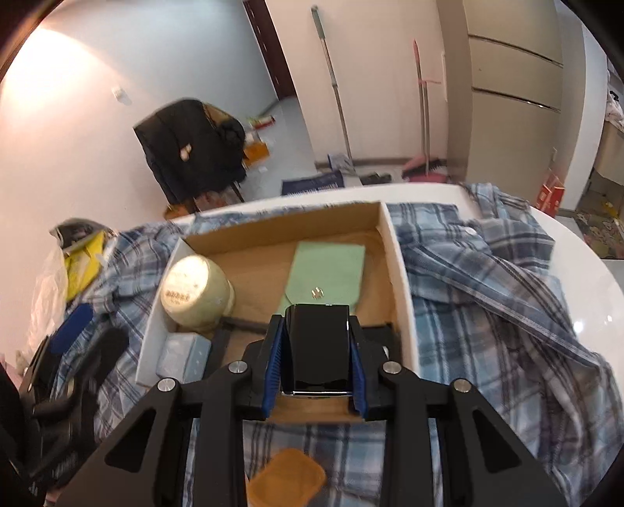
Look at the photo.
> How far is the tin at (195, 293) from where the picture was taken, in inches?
about 7.8 inches
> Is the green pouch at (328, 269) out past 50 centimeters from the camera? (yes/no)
no
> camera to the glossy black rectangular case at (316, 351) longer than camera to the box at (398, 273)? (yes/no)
no
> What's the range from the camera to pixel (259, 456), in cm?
about 14.3 centimeters
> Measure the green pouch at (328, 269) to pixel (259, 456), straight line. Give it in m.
about 0.182 meters
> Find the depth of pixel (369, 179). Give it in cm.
about 147.7 centimeters
